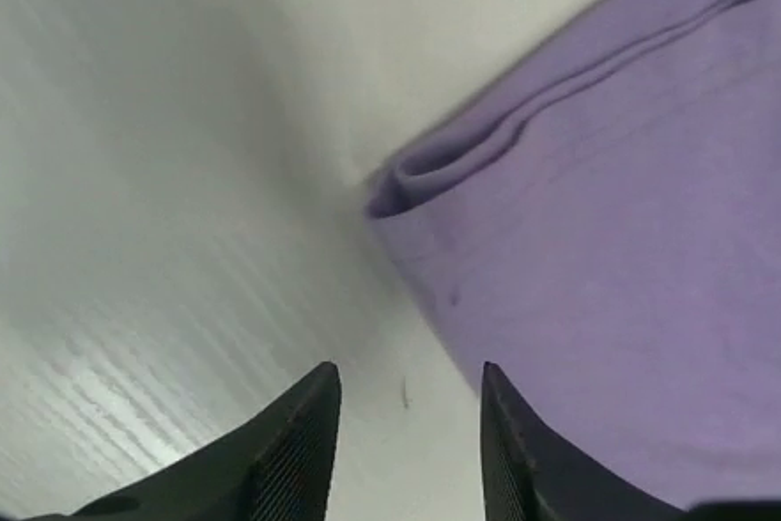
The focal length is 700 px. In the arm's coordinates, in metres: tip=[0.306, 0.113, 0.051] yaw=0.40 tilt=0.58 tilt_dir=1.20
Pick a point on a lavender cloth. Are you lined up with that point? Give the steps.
Lavender cloth: at (711, 224)
Going straight down, the gripper lands at: (347, 295)
Offset right in the image ≈ 0.120 m
Offset up in the image ≈ 0.002 m
Image right, in the arm's axes = (cos(yaw), sin(yaw)) = (cos(0.40), sin(0.40)) = (0.921, 0.389)
Image up, in the arm's axes = (-sin(yaw), cos(yaw)) = (-0.389, 0.921)
Move = offset right × image right + offset up × image up = 0.120 × (0.921, 0.389) + 0.002 × (-0.389, 0.921) = (0.110, 0.049) m
New position = tip + move = (0.306, 0.113) + (0.110, 0.049) = (0.416, 0.162) m
Length of the move = √(0.110² + 0.049²) = 0.120 m
Lined up (within 0.02 m)? 0.120 ≥ 0.02, so no
